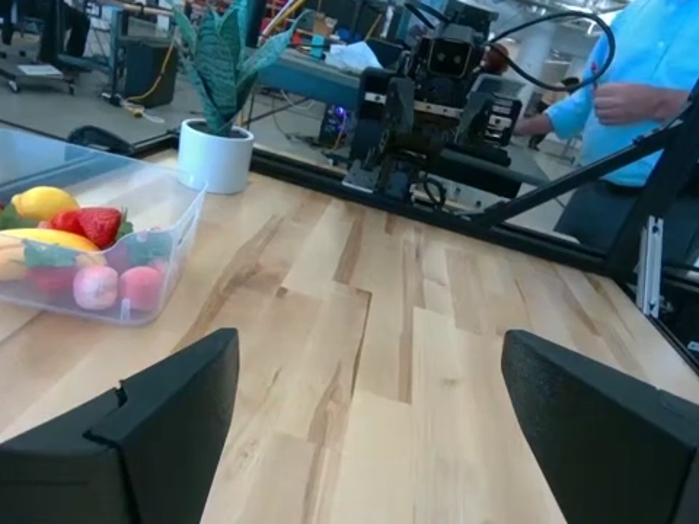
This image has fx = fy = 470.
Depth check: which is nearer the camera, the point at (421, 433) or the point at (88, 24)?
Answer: The point at (421, 433)
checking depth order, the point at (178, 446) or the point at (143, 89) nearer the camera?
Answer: The point at (178, 446)
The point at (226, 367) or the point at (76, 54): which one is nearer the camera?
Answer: The point at (226, 367)
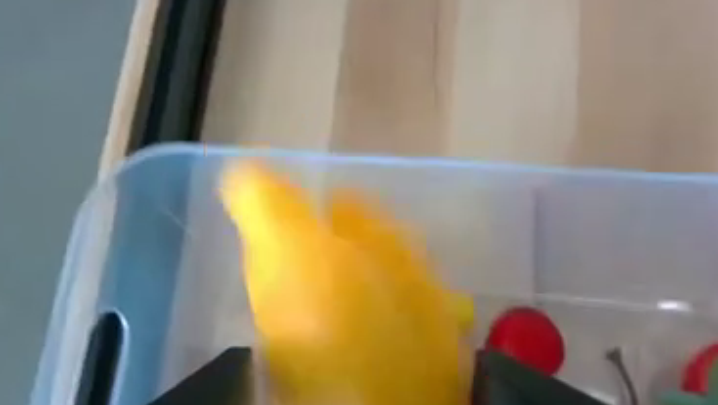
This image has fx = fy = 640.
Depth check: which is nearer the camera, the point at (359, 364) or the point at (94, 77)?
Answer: The point at (359, 364)
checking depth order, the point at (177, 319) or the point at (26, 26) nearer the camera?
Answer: The point at (177, 319)
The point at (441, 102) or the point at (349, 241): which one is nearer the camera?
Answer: The point at (349, 241)
